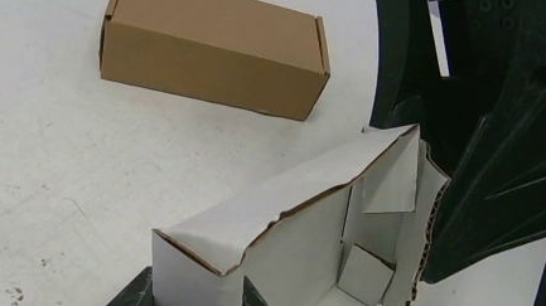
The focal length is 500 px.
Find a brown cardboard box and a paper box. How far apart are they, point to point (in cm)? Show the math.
Brown cardboard box: pixel (178, 37), depth ≈ 37.4 cm
Paper box: pixel (329, 238), depth ≈ 20.9 cm
Difference across the image ≈ 16.6 cm
Depth difference = 37.4 − 20.9 = 16.5 cm
Total distance = √(difference across the image² + depth difference²) = √(16.6² + 16.5²) = 23.4 cm
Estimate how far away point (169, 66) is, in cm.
39.2
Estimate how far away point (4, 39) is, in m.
0.403
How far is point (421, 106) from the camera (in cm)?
22.0
